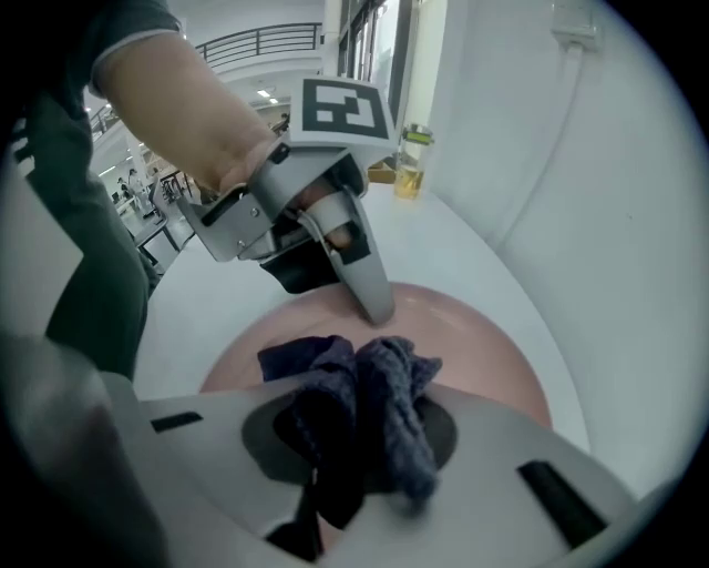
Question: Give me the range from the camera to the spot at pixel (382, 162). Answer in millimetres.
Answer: 559 millimetres

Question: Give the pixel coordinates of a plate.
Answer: (475, 344)

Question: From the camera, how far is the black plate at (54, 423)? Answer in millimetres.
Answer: I don't see any black plate in this image.

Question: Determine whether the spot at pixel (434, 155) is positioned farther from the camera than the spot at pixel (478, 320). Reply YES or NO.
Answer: YES

